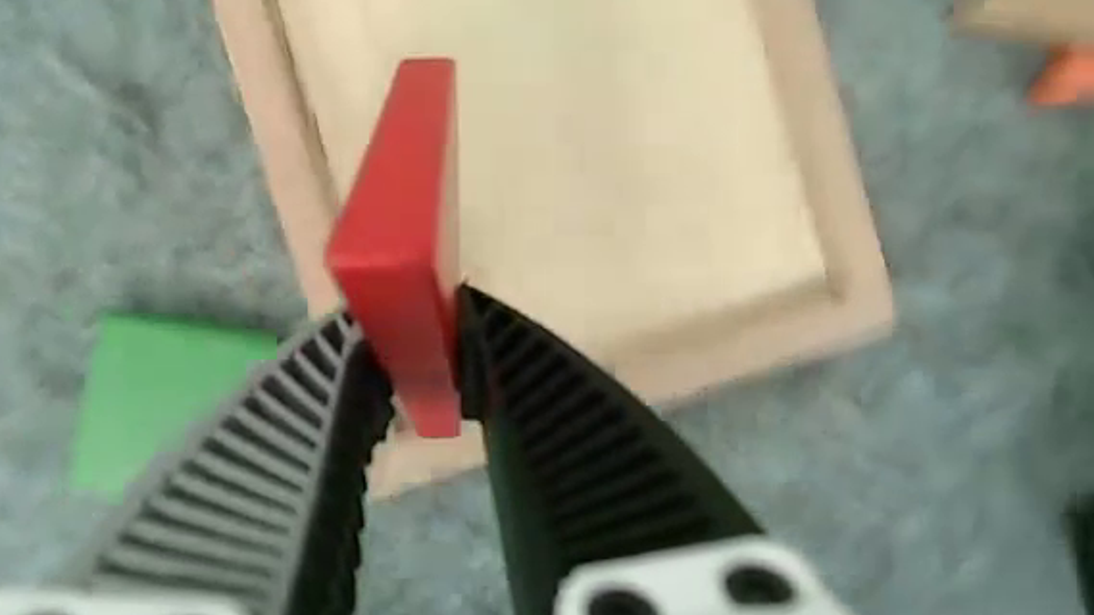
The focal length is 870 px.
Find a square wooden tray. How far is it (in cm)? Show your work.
Location: (791, 156)
Endpoints: (275, 204), (826, 45)
Size in pixels = sqrt((826 - 275)**2 + (204 - 45)**2) = 573 px
Real size ~ 10.7 cm
Distance from the camera = focal length * real size / size in pixels = 870 * 10.7 / 573 = 16.2 cm
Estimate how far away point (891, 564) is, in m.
0.182
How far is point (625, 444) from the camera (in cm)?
9.4
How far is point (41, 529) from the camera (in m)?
0.172
